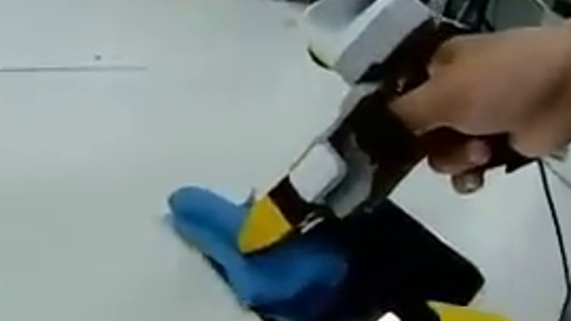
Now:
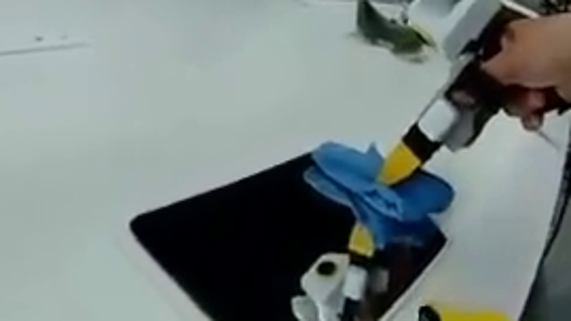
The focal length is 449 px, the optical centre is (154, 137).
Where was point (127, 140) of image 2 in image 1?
[186, 169]
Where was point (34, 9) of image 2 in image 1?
[84, 25]
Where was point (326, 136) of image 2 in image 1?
hidden
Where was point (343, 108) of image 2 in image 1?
hidden
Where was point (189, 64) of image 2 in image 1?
[239, 96]
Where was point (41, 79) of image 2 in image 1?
[96, 98]
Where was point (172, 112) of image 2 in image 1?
[227, 144]
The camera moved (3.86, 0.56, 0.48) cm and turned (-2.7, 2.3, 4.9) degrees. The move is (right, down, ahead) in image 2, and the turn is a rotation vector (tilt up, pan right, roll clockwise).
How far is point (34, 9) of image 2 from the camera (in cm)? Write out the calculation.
Same point in image 1: (84, 25)
Lens distortion: too large to triangulate
Depth by eye ~ 76.3 cm
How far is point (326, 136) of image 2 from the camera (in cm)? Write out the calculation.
Same point in image 1: hidden, so can't triangulate
Depth by eye ~ 46.8 cm
